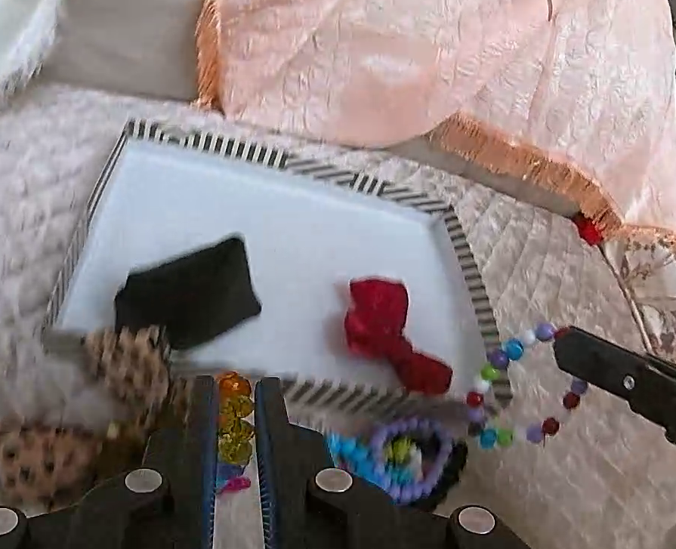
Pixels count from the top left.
Okay, how far behind the spot at (40,438) does the spot at (222,299) sit? Reply in plain English. Answer: The spot at (222,299) is 11.2 centimetres farther back.
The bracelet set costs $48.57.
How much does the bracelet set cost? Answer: $48.57
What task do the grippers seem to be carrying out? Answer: They seem to be picking up and sorting beaded bracelets and other small accessories.
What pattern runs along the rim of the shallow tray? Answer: The rim has dark and light stripes.
The spot at (397,195) — depth? Reply in plain English. Answer: Roughly 46.3 centimetres from the viewpoint.
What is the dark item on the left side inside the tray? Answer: A piece of folded black cloth
Please tell me the depth of the spot at (365,121) as seen from the camera. Reply in plain English. Answer: 52.8 centimetres from the camera.
How far does the camera sit from the striped tray at (462,249)? Reply in plain English. Answer: Around 44.4 centimetres.
